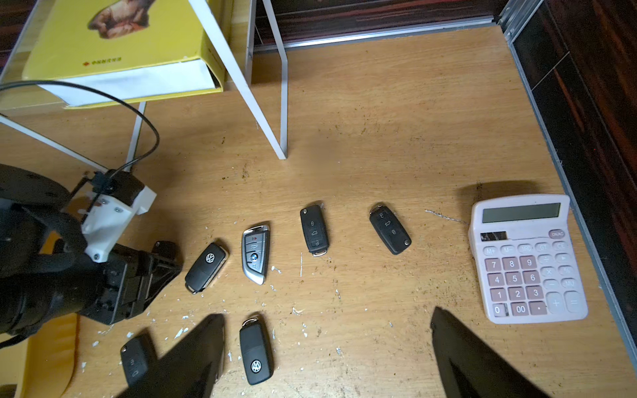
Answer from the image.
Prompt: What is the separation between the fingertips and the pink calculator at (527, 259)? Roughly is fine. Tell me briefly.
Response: 0.31 m away.

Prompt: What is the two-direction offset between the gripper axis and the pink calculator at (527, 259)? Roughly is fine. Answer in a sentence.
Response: Shift 0.25 m to the right and 0.10 m down.

